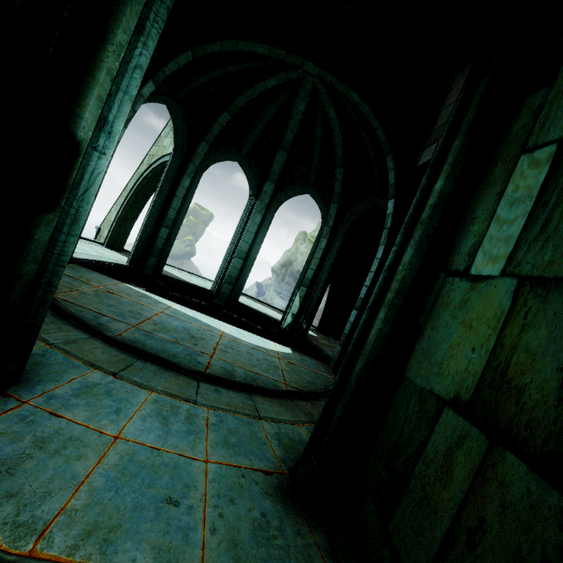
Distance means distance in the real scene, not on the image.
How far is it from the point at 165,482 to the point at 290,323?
356 inches

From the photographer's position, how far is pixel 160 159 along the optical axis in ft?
36.7

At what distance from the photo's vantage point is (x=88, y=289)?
6426mm

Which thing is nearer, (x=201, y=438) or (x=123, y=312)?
(x=201, y=438)

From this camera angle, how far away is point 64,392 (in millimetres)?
2916

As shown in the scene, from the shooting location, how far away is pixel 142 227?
10438mm

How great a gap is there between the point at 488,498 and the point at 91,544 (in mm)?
2400

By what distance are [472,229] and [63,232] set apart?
3901 mm

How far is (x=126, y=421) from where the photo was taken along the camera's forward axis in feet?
9.45

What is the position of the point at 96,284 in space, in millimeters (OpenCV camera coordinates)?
(-4633, 77, 7043)

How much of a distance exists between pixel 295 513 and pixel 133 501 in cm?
145

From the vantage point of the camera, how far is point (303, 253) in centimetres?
5800

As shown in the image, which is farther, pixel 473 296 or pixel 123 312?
pixel 123 312

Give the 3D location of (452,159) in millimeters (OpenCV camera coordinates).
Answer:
(1720, -1225, 2830)

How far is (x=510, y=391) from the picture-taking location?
5.61ft

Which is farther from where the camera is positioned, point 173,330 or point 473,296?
point 173,330

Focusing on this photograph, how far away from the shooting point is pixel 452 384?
2.12m

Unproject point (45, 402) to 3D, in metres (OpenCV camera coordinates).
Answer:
(-2.26, 1.16, 2.69)

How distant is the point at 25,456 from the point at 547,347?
3614mm

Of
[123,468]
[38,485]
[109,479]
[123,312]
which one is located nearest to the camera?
[38,485]

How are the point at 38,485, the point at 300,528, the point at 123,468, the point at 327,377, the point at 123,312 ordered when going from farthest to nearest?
the point at 327,377, the point at 123,312, the point at 300,528, the point at 123,468, the point at 38,485

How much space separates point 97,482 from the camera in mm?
2150

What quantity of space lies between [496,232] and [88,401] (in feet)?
13.7
